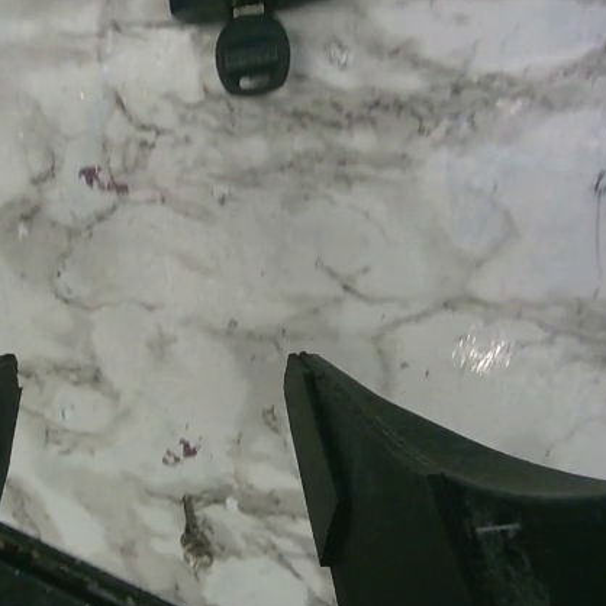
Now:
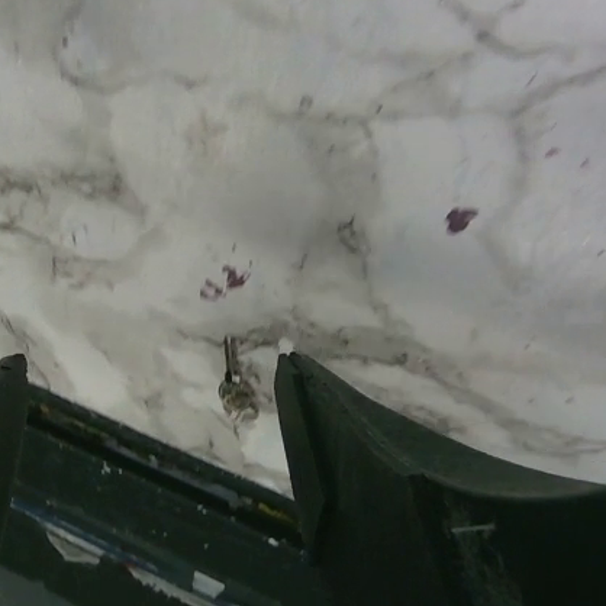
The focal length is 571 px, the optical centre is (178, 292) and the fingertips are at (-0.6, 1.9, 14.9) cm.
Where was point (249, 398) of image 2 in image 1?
[205, 547]
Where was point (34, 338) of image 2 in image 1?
[29, 494]
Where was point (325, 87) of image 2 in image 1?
[245, 315]
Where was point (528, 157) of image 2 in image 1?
[389, 368]
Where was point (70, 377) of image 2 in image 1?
[58, 528]
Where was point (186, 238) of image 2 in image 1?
[150, 417]
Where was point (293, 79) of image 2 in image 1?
[223, 308]
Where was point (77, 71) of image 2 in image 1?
[67, 294]
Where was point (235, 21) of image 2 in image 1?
[180, 268]
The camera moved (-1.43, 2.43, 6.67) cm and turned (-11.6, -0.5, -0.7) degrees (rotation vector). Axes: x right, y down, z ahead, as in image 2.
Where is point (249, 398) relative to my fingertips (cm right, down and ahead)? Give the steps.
In image 1: (205, 547)
Lens distortion: small
Corrected for the turn = (205, 547) rotated by (11.6, 0.5, 0.7) degrees = (206, 419)
Disparity in x = 206 - 249 = -43 px
Pixels from centre = 206 - 178 = 28 px
Depth = (focal length * move right - pixels from centre * move ahead) / disparity = (571 * (-1.43) - 28 * 6.67) / (-43) = (-816.53 - 186.76) / (-43) = -1003.29 / (-43) = 23.3 cm
Right of the camera = (x - centre x) * depth / focal length = (249 - 178) * 23.3 / 571 = 2.9 cm
Down from the camera = (y - centre y) * depth / focal length = (398 - 292) * 23.3 / 571 = 4.3 cm
From the fingertips = (right, down, depth) - fingertips = (2.9, 4.3, 23.3) - (-0.6, 1.9, 14.9) = (3.5, 2.4, 8.4) cm
Between the fingers? no
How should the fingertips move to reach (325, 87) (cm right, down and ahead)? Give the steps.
In image 1: (245, 315)
Lens distortion: small
Corrected for the turn = (245, 315) rotated by (11.6, 0.5, 0.7) degrees = (251, 199)
Disparity in y = 199 - 87 = 112 px
Pixels from centre = 199 - 292 = -93 px
Depth = (focal length * move down - pixels from centre * move ahead) / disparity = (571 * 2.43 - (-93) * 6.67) / 112 = (1387.53 - (-620.31)) / 112 = 2007.84 / 112 = 17.9 cm
Right of the camera = (x - centre x) * depth / focal length = (325 - 178) * 17.9 / 571 = 4.6 cm
Down from the camera = (y - centre y) * depth / focal length = (87 - 292) * 17.9 / 571 = -6.4 cm
From the fingertips = (right, down, depth) - fingertips = (4.6, -6.4, 17.9) - (-0.6, 1.9, 14.9) = (5.2, -8.3, 3.0) cm
Between the fingers? no
